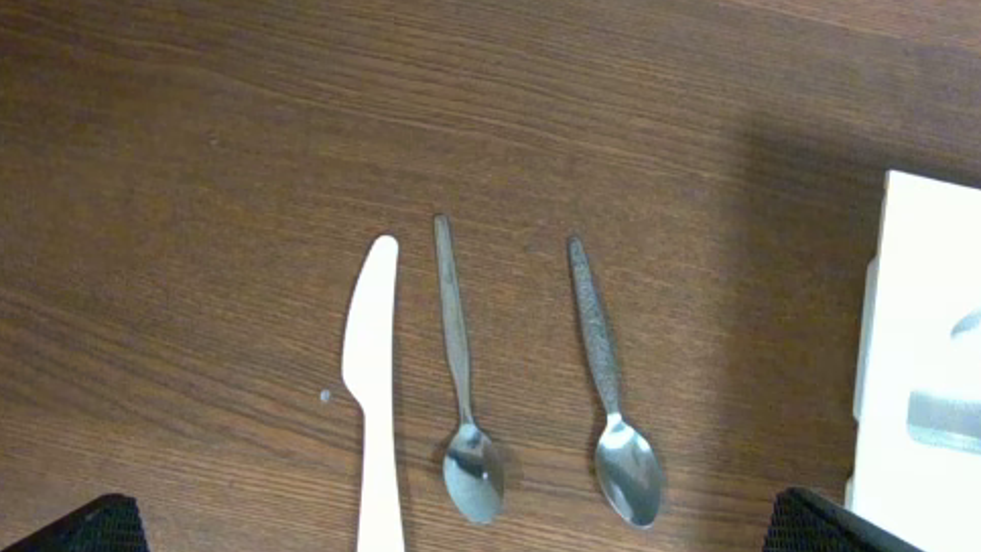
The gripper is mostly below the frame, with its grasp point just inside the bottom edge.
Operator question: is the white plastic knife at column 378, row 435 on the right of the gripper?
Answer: no
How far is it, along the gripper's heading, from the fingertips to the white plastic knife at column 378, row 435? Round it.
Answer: ~17 cm
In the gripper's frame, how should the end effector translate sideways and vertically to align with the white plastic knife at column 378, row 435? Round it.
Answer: left 4 cm / down 11 cm
